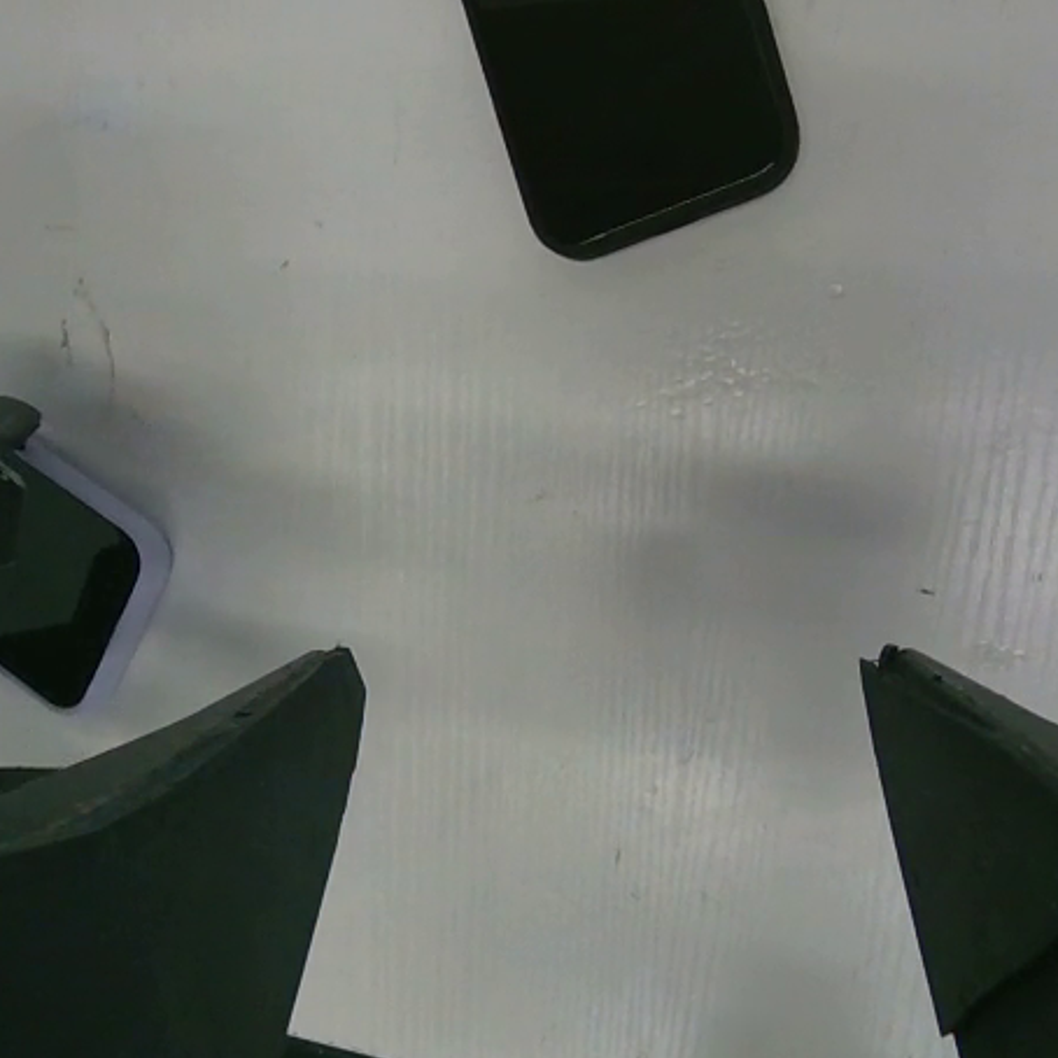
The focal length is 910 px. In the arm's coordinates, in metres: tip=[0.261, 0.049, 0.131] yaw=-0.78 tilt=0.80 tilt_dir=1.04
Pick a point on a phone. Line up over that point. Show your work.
Phone: at (646, 106)
Going straight down, the gripper lands at: (714, 580)
Offset right in the picture ≈ -0.018 m
Offset up in the picture ≈ 0.127 m
Picture right, in the arm's axes = (cos(yaw), sin(yaw)) = (cos(-0.78), sin(-0.78)) = (0.711, -0.703)
Picture up, in the arm's axes = (-sin(yaw), cos(yaw)) = (0.703, 0.711)
Move = offset right × picture right + offset up × picture up = -0.018 × (0.711, -0.703) + 0.127 × (0.703, 0.711) = (0.076, 0.103) m
Goal = tip + move = (0.261, 0.049) + (0.076, 0.103) = (0.337, 0.152) m
Distance to move = √(0.076² + 0.103²) = 0.128 m
Lined up before the move (within 0.02 m)? 0.128 ≥ 0.02, so no
